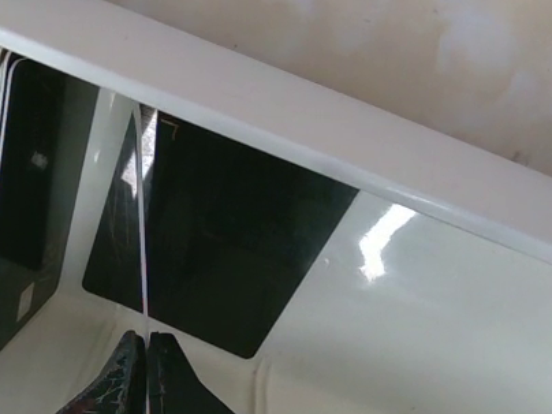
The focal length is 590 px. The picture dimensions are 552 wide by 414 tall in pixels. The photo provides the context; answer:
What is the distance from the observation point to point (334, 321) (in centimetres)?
19.8

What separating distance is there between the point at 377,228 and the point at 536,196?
5.0 centimetres

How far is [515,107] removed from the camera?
175 millimetres

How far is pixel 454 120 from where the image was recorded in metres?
0.176

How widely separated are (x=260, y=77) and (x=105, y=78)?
0.057 metres

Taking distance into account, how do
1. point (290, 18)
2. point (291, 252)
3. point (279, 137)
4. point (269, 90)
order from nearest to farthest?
point (279, 137), point (269, 90), point (290, 18), point (291, 252)

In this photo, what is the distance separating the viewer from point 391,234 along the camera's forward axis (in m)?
0.186

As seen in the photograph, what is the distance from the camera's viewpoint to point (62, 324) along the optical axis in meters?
0.175

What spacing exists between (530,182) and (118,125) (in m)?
0.110

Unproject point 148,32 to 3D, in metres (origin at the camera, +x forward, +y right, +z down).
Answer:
(0.142, -0.031, -0.042)

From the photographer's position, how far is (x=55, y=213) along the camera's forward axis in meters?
0.163

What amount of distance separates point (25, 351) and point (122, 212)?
51mm

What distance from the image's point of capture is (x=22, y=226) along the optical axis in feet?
0.470

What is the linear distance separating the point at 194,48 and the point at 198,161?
0.036 metres

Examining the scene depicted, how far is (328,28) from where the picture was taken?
0.545 feet

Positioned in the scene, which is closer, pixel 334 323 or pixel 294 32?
pixel 294 32

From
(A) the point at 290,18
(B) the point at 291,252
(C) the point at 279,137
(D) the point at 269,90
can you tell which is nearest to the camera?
(C) the point at 279,137

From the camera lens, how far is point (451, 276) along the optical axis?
0.630ft

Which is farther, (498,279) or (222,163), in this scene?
(498,279)

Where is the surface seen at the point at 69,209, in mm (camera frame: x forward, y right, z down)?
(175, -64, 1)

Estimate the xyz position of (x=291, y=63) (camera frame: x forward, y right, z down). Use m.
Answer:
(0.169, 0.003, -0.039)

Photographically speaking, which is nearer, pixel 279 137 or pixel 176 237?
pixel 279 137

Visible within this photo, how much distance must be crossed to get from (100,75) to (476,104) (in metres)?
0.115
